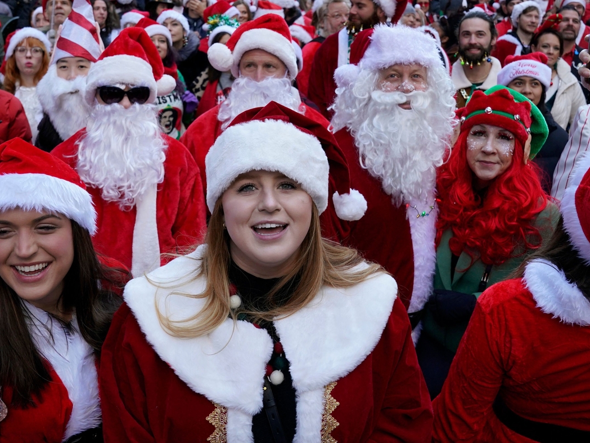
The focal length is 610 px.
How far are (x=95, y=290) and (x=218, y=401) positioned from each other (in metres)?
0.87

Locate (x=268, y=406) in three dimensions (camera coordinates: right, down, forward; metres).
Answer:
(-0.09, 0.61, 2.02)

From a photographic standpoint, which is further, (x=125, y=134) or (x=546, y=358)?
(x=125, y=134)

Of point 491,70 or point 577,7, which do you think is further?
point 577,7

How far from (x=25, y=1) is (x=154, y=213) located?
8221 mm

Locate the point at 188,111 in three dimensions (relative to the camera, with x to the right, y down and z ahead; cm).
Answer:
(-124, -127, 715)

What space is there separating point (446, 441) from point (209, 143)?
10.2 ft

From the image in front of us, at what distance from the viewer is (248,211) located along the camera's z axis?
6.80 ft

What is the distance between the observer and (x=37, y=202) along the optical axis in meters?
2.31

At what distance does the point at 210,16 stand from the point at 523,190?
693 cm

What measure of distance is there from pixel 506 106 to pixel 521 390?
5.85 feet

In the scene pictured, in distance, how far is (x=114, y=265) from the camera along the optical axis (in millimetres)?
3002

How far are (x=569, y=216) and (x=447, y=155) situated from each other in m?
1.87

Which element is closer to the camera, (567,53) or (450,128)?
(450,128)

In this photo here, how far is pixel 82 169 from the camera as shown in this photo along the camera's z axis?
390 cm

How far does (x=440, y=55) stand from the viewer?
428cm

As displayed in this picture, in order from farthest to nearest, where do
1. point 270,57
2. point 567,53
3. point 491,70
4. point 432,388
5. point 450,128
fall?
point 567,53
point 491,70
point 270,57
point 450,128
point 432,388

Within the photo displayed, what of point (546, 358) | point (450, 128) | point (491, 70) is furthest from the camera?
point (491, 70)

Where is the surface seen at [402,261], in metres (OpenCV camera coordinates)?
(0.62, 0.23, 3.50)

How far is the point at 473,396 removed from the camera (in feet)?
7.37

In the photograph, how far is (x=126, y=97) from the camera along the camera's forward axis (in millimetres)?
4135

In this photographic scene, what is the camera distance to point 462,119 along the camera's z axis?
3.77 metres

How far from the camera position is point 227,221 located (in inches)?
84.1
